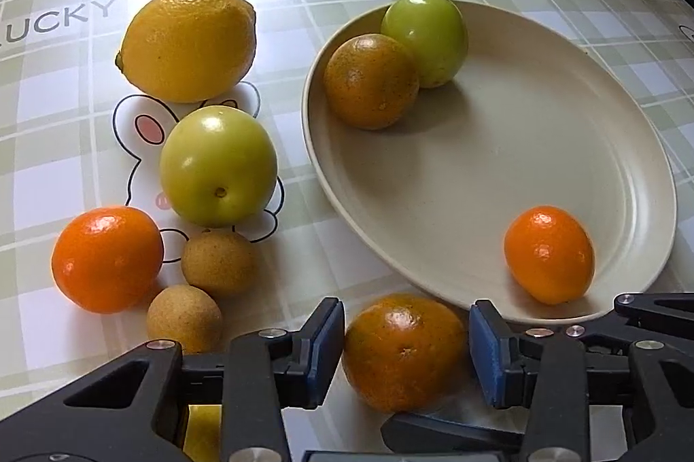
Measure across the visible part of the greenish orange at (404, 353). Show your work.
Physical span ≈ 3.7 cm
Edge pixels: (404, 293), (404, 412)
Apparent span = 412 - 293 = 119 px
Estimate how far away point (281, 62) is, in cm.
25.5
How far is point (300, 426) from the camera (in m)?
0.161
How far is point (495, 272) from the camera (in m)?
0.213
